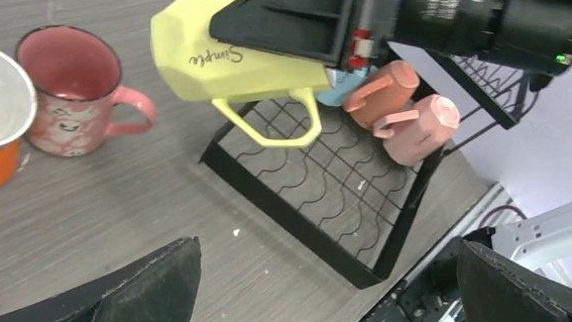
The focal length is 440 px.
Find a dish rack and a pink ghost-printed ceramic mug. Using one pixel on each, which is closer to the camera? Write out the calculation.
Dish rack: pixel (333, 190), depth ≈ 63.7 cm
Pink ghost-printed ceramic mug: pixel (69, 61), depth ≈ 44.7 cm
Comparison: 44.7 < 63.7
Closer to the camera: pink ghost-printed ceramic mug
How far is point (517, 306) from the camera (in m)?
0.099
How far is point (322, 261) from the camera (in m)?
0.606
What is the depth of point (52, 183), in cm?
46.4
